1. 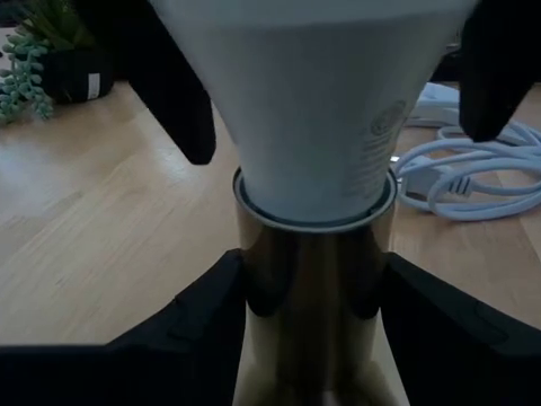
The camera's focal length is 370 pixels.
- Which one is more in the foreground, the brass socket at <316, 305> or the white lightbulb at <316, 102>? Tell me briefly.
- The white lightbulb is closer to the camera.
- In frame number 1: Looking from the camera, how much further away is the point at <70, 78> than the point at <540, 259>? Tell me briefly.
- The point at <70, 78> is 220 mm farther back.
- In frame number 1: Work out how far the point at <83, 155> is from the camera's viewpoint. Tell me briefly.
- Depth: 291 mm.
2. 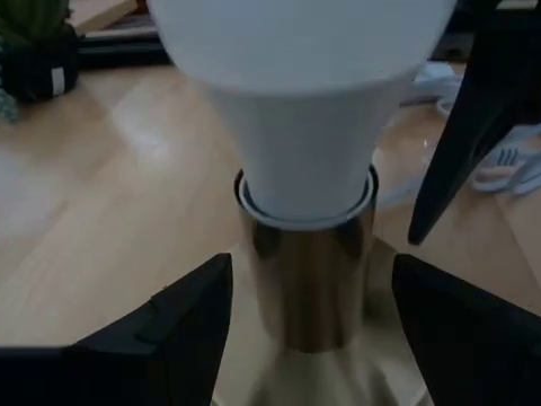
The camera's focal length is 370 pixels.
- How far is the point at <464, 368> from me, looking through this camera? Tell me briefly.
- 71 mm.
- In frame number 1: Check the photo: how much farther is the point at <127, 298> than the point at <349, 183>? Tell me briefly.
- Close to 89 mm.
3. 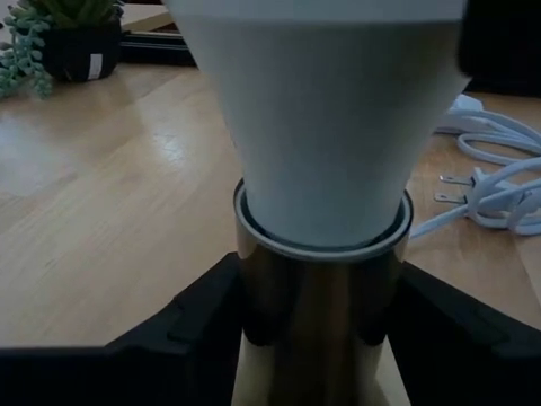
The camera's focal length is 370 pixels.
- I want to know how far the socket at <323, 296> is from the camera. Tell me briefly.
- That's 71 mm.
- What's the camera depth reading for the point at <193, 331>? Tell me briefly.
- 62 mm.
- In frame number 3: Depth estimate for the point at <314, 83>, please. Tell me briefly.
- Depth: 46 mm.
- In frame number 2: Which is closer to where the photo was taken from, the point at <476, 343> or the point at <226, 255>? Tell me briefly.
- I'd say the point at <476, 343>.
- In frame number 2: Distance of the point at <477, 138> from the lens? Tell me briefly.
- 130 mm or so.
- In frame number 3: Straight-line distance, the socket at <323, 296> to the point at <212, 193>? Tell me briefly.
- Roughly 156 mm in a straight line.
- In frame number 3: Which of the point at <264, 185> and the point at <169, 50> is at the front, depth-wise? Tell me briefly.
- It's the point at <264, 185>.
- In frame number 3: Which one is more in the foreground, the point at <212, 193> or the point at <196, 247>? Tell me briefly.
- Looks like the point at <196, 247>.
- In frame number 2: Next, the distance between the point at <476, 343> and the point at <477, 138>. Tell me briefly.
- Roughly 88 mm.
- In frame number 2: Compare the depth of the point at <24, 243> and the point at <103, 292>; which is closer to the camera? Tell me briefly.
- Looks like the point at <103, 292>.
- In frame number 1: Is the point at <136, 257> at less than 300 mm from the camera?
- Yep.
